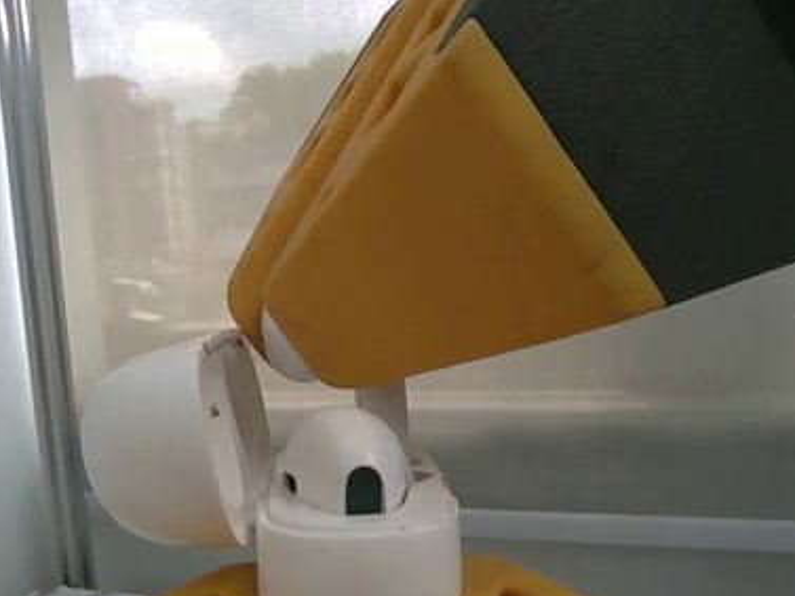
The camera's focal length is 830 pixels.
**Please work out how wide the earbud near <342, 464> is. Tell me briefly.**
The real width of the earbud near <342, 464> is roughly 0.013 meters.

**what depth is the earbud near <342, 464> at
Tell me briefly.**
The camera sees the earbud near <342, 464> at a depth of 0.078 meters.

